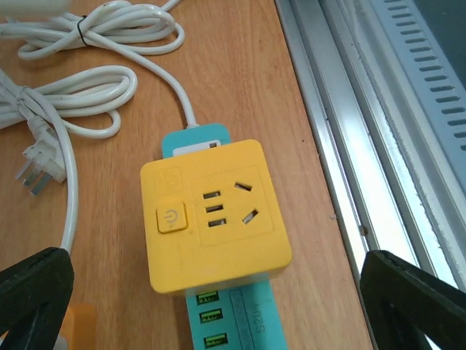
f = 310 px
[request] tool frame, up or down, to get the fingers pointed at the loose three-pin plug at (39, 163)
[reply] In the gripper's own frame, pointing straight at the loose three-pin plug at (39, 163) requires the gripper to move down.
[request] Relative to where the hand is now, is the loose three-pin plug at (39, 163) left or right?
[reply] The loose three-pin plug at (39, 163) is positioned to the gripper's left.
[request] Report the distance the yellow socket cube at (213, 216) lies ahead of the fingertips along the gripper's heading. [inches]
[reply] The remaining forward travel before the fingers are even with the yellow socket cube at (213, 216) is 1.5 inches.
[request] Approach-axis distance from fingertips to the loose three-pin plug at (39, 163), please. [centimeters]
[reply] The remaining forward travel before the fingers are even with the loose three-pin plug at (39, 163) is 12.2 centimeters.
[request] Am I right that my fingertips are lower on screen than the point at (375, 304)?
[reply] No.
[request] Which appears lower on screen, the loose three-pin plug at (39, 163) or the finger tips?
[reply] In the picture, the finger tips appear lower than the loose three-pin plug at (39, 163).
